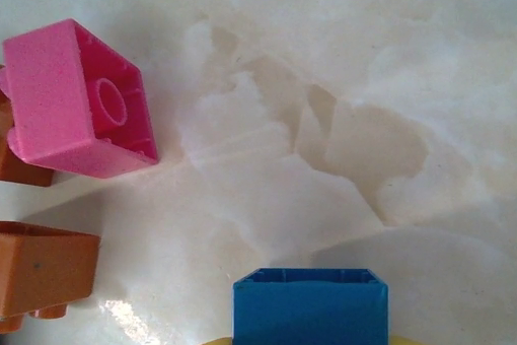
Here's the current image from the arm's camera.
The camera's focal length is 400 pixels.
Question: Tell me if the pink brick located at (75, 92) would slide into a 0.09 meters opening without touching the sides. (Y/N)
Answer: Y

Question: I'd like the distance from the camera to the pink brick located at (75, 92). Answer in m.
Answer: 0.093 meters

